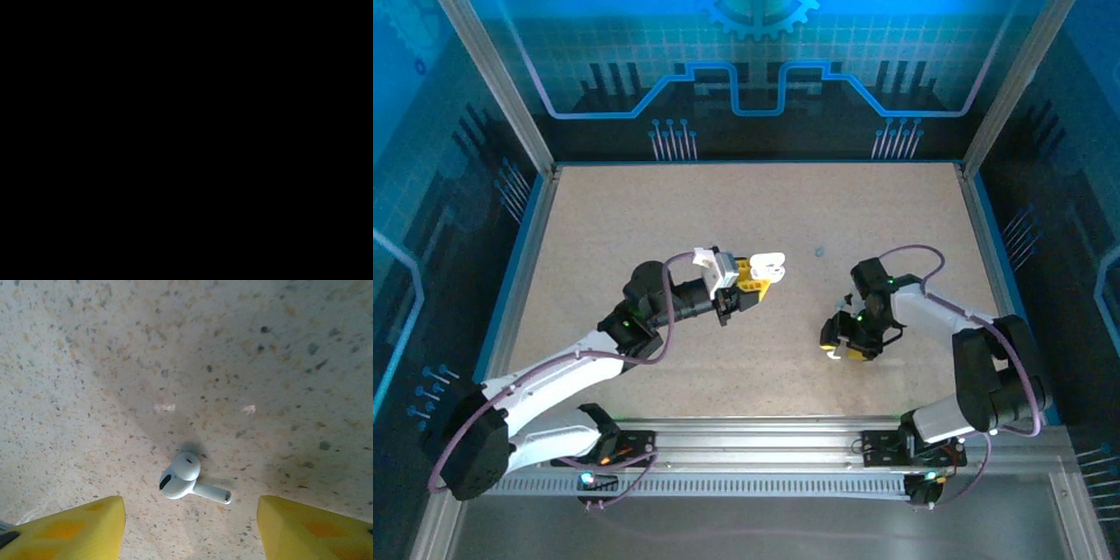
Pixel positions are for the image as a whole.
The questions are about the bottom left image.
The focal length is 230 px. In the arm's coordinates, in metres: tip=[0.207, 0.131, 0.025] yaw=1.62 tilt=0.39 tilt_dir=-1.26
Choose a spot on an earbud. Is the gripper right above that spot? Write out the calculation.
Earbud: pixel (185, 480)
Where the gripper would land: (202, 481)
Offset right in the image ≈ -0.005 m
Offset up in the image ≈ 0.005 m
Image right, in the arm's axes = (cos(yaw), sin(yaw)) = (cos(1.62), sin(1.62)) = (-0.049, 0.999)
Image up, in the arm's axes = (-sin(yaw), cos(yaw)) = (-0.999, -0.049)
Move = offset right × image right + offset up × image up = -0.005 × (-0.049, 0.999) + 0.005 × (-0.999, -0.049) = (-0.005, -0.005) m
Goal = tip + move = (0.207, 0.131) + (-0.005, -0.005) = (0.202, 0.126) m
Length of the move = √((-0.005)² + (-0.005)²) = 0.007 m
Lined up (within 0.02 m)? 0.007 < 0.02, so yes
